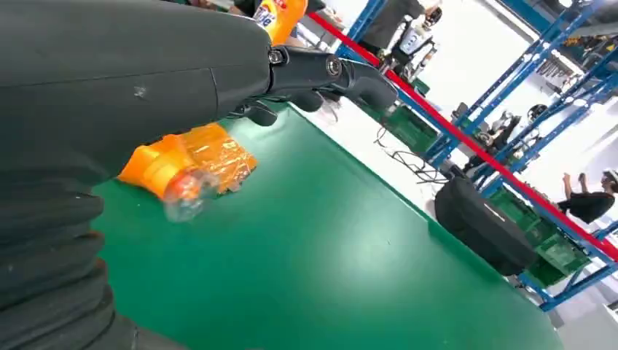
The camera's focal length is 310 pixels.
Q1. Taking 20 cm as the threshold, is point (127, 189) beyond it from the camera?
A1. Yes.

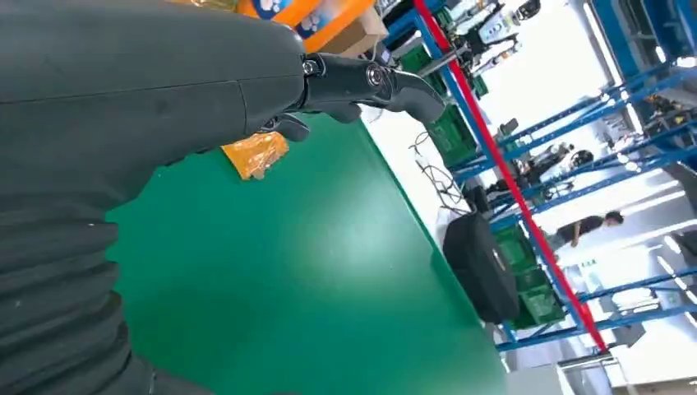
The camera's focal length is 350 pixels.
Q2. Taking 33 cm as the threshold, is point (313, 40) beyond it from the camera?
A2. Yes.

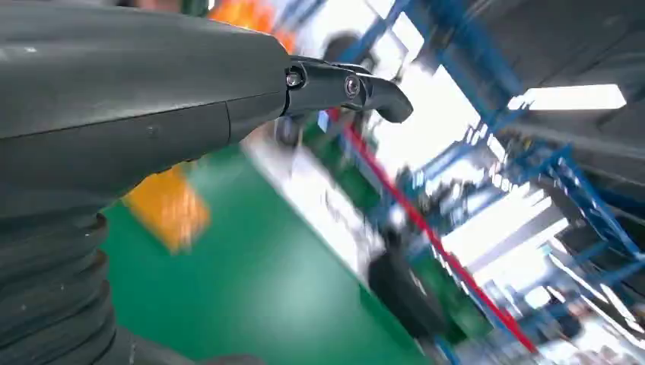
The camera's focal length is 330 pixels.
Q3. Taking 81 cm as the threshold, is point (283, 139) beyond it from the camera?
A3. Yes.

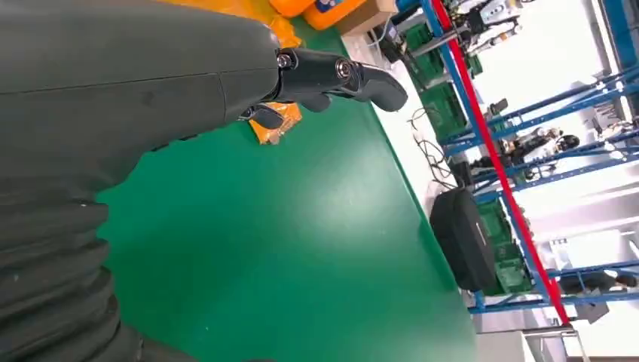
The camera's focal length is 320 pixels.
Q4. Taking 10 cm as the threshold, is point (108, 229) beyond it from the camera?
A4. Yes.

